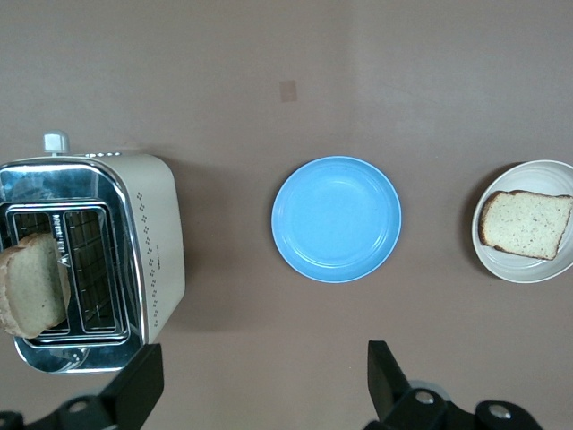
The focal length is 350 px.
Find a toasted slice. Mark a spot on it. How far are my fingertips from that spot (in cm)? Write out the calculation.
Where the fingertips would meet: at (267, 350), depth ≈ 16.4 cm
Toasted slice: at (34, 286), depth ≈ 35.7 cm
Ahead = object depth − fingertip depth = 35.7 − 16.4 = 19.3 cm
Right of the fingertips ≈ -25.5 cm
Down from the fingertips ≈ 0.8 cm
Straight-line distance = √(ahead² + right² + down²) = √(19.3² + (-25.5)² + 0.8²) = 32.0 cm
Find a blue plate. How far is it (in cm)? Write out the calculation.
Position in the image: (337, 212)
Edges: (271, 219), (400, 219)
Apparent size = 400 − 271 = 129 px
Real size ≈ 19.8 cm
Depth = focal length × real size / apparent size = 350 × 19.8 / 129 = 53.7 cm
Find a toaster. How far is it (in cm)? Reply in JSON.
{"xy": [108, 206], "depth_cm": 35.6}
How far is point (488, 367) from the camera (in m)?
0.613
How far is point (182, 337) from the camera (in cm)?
58.7
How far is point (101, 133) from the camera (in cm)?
51.4
